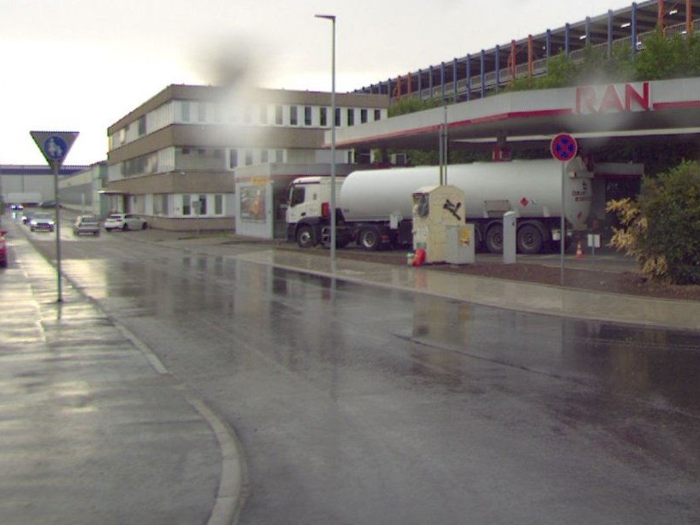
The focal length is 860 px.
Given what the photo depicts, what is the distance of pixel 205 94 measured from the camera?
67869mm

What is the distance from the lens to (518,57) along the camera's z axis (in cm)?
7612

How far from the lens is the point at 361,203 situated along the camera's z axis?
114ft

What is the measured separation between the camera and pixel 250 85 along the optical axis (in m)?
69.1

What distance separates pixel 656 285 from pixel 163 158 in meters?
59.3

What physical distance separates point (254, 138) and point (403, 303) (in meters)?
38.6

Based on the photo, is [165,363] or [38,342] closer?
[165,363]

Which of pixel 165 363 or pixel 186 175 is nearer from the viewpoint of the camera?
pixel 165 363

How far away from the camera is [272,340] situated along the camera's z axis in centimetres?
1121

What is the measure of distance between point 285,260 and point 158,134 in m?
46.9

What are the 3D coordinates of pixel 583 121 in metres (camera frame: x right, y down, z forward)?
(8.76, -5.08, 31.17)

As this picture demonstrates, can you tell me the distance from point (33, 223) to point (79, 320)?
6860cm

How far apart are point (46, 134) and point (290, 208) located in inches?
891

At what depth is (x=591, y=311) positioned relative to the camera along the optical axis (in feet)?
44.8

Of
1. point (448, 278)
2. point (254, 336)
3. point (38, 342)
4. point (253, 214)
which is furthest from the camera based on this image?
point (253, 214)

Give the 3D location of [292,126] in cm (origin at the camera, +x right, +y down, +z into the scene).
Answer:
(-454, -1081, 7054)

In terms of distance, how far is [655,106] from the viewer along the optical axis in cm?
2557

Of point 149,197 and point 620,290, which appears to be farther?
point 149,197

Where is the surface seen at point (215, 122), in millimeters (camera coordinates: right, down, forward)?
(-10328, -10596, 68320)

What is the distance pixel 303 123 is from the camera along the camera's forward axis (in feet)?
233

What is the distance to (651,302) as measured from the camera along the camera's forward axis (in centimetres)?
1424

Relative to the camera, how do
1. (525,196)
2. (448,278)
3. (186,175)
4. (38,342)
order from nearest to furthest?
(38,342)
(448,278)
(525,196)
(186,175)

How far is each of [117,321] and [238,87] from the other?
2295 inches
